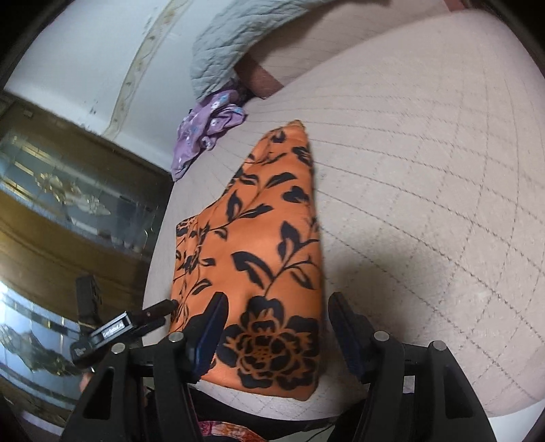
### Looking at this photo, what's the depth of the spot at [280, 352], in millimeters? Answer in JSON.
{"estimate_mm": 125}

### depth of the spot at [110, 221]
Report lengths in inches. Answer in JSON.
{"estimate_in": 32.9}

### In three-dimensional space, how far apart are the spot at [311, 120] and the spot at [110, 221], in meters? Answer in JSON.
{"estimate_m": 1.070}

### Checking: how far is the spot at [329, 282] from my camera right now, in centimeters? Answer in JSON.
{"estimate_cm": 16.8}

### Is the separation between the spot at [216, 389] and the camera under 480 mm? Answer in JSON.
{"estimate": true}

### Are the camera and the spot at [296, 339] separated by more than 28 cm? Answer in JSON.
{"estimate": false}

